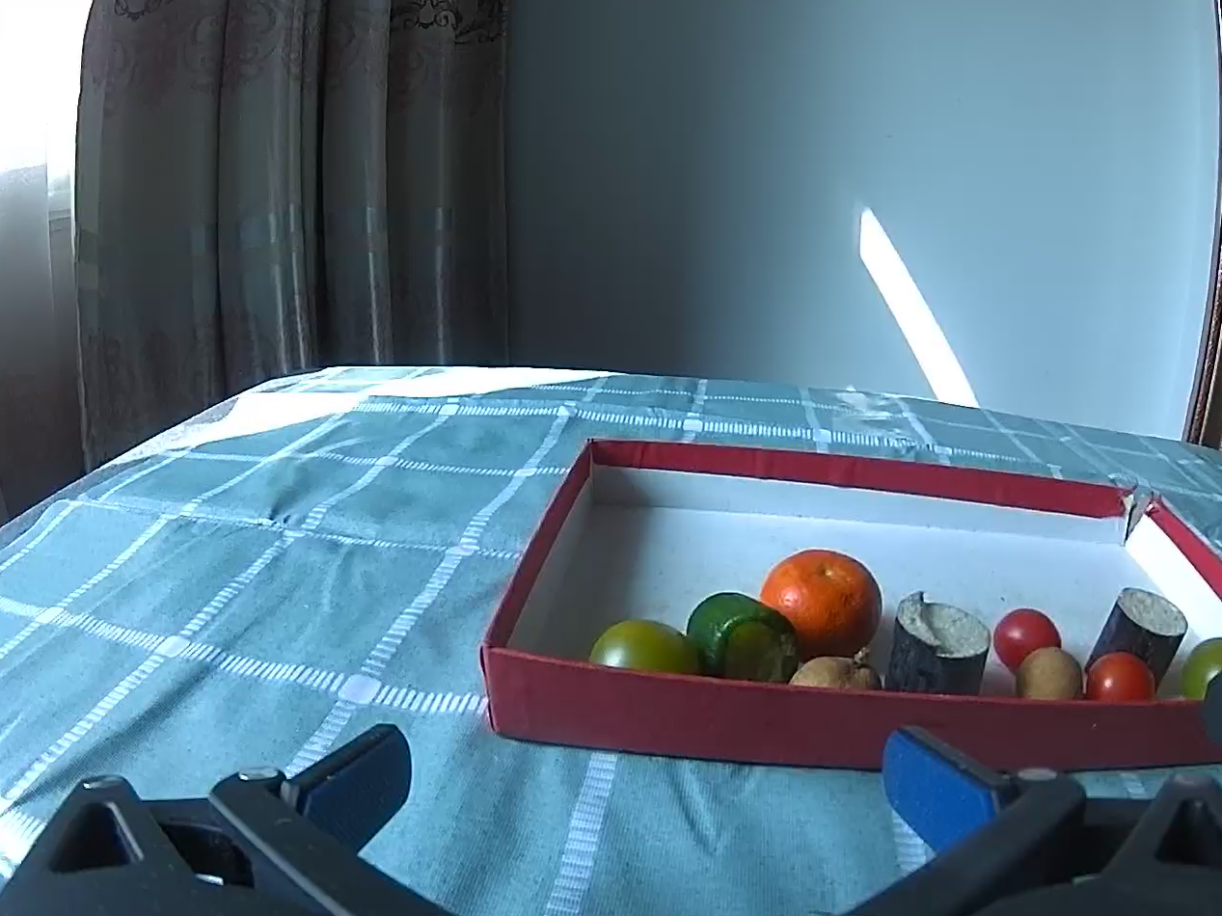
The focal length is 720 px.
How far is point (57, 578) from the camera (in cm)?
27.9
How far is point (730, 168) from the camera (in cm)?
107.4
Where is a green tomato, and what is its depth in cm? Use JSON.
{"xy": [1218, 653], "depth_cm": 21.4}
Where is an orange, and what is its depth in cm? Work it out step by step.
Position in the image: (832, 601)
Edge pixels: (791, 555), (864, 646)
Apparent span = sqrt((864 - 791)^2 + (646 - 555)^2) = 117 px
Physical span ≈ 4.2 cm
Depth = focal length * physical span / apparent span = 720 * 4.2 / 117 = 25.8 cm
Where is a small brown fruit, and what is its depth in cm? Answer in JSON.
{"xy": [1046, 675], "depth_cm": 21.9}
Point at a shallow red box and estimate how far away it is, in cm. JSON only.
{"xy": [650, 526], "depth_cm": 35.0}
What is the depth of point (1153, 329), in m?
0.88
